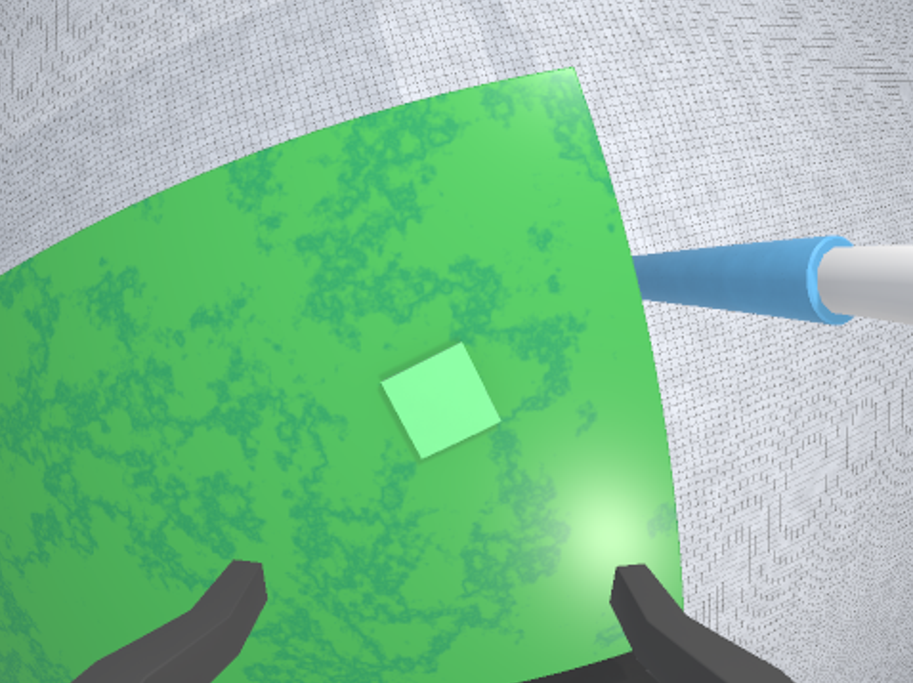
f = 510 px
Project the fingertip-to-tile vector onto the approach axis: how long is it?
Approx. 29.3 centimetres.
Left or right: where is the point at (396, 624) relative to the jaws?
Left.
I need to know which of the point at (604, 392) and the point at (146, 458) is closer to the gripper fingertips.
The point at (604, 392).
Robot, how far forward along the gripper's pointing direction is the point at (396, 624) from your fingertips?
Approx. 29.8 centimetres.
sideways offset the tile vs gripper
0.1 centimetres right.
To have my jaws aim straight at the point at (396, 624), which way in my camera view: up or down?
Down.
